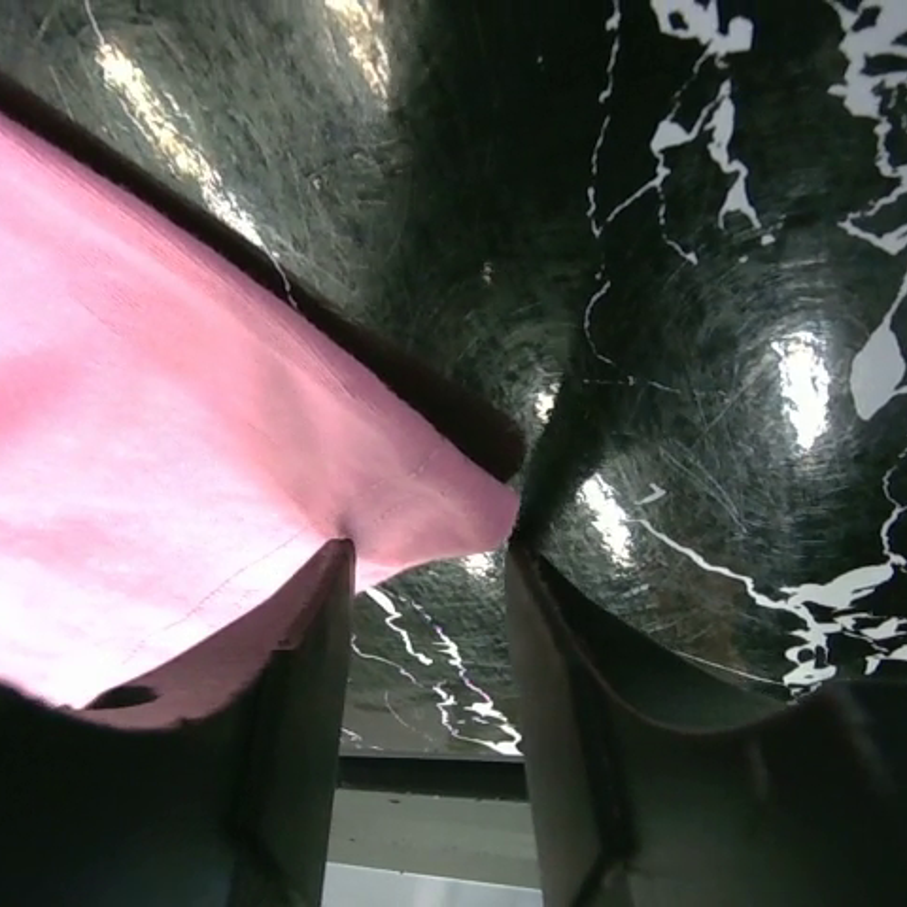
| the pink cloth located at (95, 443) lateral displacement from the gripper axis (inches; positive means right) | -2.5 |
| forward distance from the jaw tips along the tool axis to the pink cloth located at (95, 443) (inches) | 0.5 |
